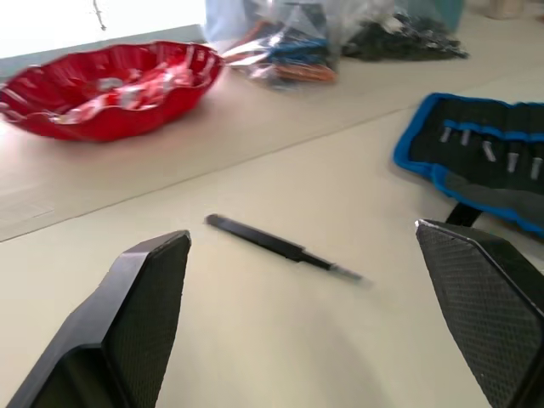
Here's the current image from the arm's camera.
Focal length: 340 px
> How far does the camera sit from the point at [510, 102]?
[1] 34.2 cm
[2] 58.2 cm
1
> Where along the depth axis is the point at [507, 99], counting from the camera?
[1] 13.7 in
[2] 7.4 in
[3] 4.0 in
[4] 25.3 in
1
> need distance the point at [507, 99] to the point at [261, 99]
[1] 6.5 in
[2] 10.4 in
2
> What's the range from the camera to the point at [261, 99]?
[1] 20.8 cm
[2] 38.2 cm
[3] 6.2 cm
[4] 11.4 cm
2
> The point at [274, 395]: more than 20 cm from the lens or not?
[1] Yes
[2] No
2
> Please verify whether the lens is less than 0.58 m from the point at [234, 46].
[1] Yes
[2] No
1
